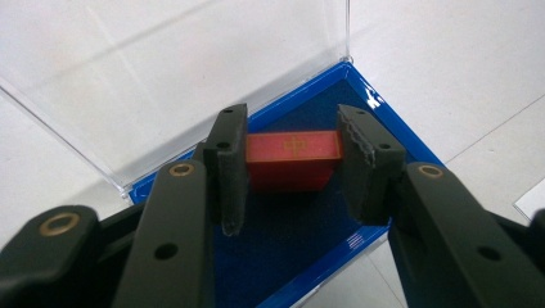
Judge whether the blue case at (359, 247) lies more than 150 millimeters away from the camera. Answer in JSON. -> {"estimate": false}
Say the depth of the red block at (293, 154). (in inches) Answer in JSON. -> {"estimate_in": 4.0}
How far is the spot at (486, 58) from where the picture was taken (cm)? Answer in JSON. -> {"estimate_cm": 17.6}
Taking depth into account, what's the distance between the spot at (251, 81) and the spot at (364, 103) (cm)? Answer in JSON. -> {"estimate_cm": 6.8}
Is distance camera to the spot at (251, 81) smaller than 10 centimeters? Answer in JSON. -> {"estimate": false}
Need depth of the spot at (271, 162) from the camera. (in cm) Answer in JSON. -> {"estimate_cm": 10.2}
